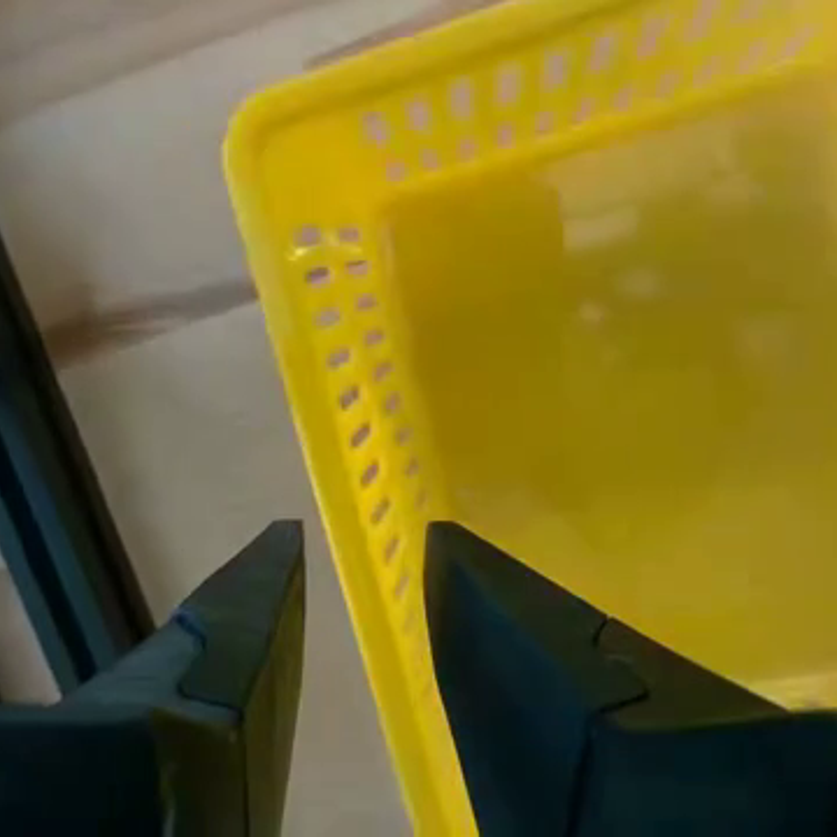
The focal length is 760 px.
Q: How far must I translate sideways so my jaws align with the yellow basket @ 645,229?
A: right 6.3 centimetres
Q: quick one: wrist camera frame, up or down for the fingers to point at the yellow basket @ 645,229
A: up
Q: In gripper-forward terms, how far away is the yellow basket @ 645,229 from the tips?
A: 7.1 centimetres
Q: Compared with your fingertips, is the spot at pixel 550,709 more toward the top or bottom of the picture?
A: bottom
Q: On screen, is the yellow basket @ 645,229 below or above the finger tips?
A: above
